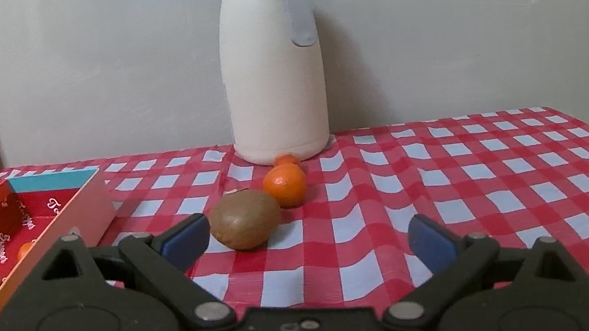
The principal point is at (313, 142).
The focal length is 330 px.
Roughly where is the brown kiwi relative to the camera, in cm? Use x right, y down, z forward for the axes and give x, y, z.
(-4.9, 6.5, 24.2)
